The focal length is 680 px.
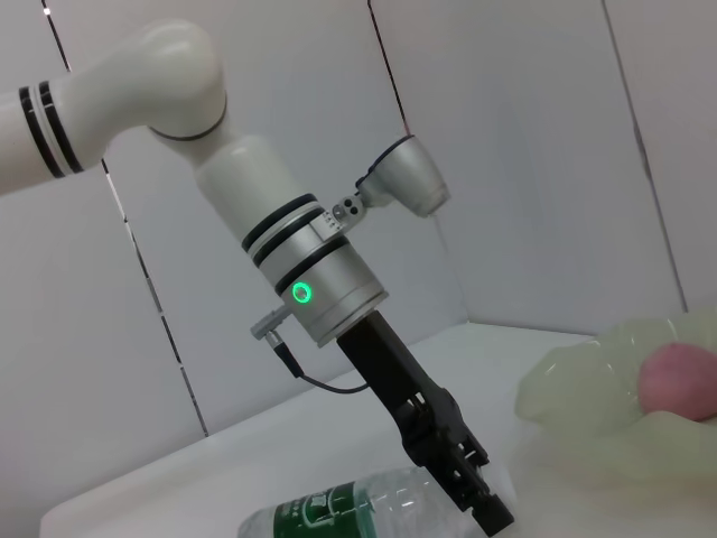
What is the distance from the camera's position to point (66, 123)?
41.0 cm

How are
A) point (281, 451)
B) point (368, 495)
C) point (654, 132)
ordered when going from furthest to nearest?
point (281, 451)
point (654, 132)
point (368, 495)

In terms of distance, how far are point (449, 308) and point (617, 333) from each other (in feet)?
1.44

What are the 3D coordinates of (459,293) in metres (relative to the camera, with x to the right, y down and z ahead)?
(0.139, 0.033, 1.002)

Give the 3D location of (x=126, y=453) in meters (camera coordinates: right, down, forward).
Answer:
(-0.295, 0.225, 0.842)

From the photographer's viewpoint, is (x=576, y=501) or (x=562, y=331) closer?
(x=576, y=501)

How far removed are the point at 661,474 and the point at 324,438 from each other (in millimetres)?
363

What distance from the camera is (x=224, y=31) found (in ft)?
2.82

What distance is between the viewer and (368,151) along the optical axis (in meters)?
0.94

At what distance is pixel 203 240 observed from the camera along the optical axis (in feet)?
2.85

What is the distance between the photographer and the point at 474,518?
39.8cm

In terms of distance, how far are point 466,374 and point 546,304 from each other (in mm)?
138

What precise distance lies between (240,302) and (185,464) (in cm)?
21.6

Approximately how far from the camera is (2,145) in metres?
0.41

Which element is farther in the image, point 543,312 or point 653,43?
point 543,312

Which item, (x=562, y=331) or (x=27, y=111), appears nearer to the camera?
(x=27, y=111)

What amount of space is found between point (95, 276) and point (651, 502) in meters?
0.66

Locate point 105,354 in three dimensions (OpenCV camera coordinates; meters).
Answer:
(-0.317, 0.102, 0.832)

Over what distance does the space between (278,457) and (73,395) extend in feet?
0.95

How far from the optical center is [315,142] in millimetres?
913

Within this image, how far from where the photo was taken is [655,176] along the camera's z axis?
24.05 inches

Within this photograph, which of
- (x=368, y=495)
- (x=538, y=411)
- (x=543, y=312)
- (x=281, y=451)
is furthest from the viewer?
(x=543, y=312)

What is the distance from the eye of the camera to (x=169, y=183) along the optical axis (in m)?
0.85
